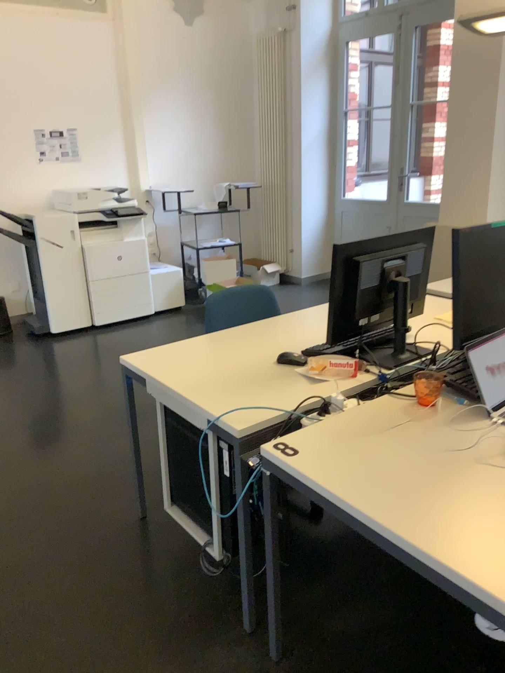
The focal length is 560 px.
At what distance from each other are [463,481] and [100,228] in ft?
13.7

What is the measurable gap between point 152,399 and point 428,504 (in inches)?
42.1

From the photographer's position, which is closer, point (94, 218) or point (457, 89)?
point (457, 89)

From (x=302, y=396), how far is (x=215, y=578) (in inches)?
31.1

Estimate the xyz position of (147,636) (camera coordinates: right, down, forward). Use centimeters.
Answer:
(-33, 99, 180)

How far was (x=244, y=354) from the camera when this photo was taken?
2.13 metres

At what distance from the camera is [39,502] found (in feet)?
8.20

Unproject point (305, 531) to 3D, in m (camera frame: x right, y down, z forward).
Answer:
(0.22, 0.81, 2.24)

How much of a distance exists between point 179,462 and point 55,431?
140 cm

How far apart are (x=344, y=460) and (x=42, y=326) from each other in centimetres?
389

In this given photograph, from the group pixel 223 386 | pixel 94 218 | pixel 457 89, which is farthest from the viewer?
pixel 94 218

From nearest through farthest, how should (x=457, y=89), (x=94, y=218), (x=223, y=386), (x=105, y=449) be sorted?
1. (x=223, y=386)
2. (x=105, y=449)
3. (x=457, y=89)
4. (x=94, y=218)

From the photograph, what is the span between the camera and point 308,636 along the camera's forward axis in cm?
178

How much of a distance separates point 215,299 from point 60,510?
115 centimetres

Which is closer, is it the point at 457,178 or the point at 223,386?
the point at 223,386

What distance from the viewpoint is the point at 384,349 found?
82.2 inches

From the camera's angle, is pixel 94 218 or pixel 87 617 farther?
pixel 94 218

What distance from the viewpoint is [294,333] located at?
2348 mm

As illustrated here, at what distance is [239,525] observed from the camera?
186 cm

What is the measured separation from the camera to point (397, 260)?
2018mm

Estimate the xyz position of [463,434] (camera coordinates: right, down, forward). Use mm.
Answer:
(568, 281, 1502)

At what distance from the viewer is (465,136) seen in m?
3.40

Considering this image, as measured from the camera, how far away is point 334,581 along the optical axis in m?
1.99
